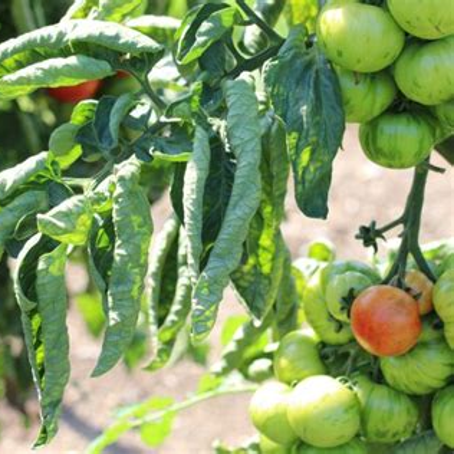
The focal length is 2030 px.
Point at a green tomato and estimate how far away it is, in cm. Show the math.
Position in the image: (323, 411)
Edges: (296, 387), (354, 437)
Size in the image = sqrt((354 - 296)**2 + (437 - 387)**2) = 77 px
Actual size ~ 4.6 cm
Distance = focal length * actual size / size in the image = 2030 * 4.6 / 77 = 121.3 cm
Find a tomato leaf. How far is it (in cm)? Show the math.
Position in the image: (237, 204)
Edges: (203, 336), (252, 89)
Size in the image = sqrt((252 - 203)**2 + (336 - 89)**2) = 252 px
Actual size ~ 13.0 cm
Distance = focal length * actual size / size in the image = 2030 * 13.0 / 252 = 104.7 cm
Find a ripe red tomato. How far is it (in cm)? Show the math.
Position in the image: (385, 321)
Edges: (361, 293), (410, 348)
Size in the image = sqrt((410 - 361)**2 + (348 - 293)**2) = 74 px
Actual size ~ 4.4 cm
Distance = focal length * actual size / size in the image = 2030 * 4.4 / 74 = 120.7 cm
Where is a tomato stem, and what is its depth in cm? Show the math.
Position in the image: (411, 230)
Edges: (401, 286), (425, 160)
Size in the image = sqrt((425 - 401)**2 + (286 - 160)**2) = 128 px
Actual size ~ 7.9 cm
Distance = focal length * actual size / size in the image = 2030 * 7.9 / 128 = 125.3 cm
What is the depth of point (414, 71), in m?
1.106
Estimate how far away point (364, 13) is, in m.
1.103
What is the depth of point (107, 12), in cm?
114.8
